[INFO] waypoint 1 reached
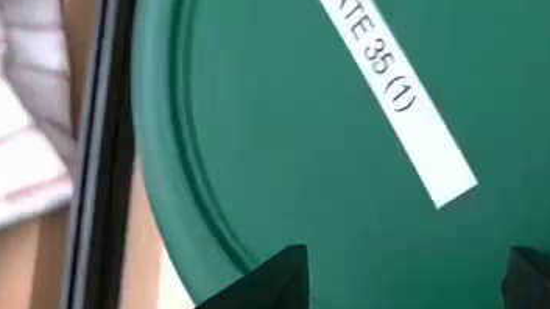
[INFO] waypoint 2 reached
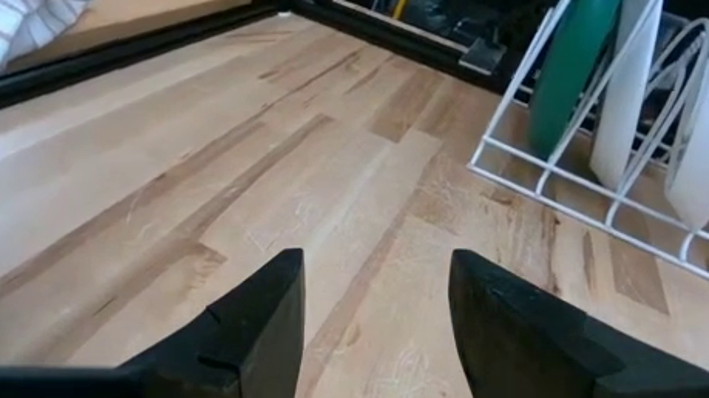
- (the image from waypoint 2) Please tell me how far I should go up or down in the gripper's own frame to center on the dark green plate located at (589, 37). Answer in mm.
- 31 mm up in the wrist view.
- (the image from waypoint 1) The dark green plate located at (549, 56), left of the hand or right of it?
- Right, judging by the image.
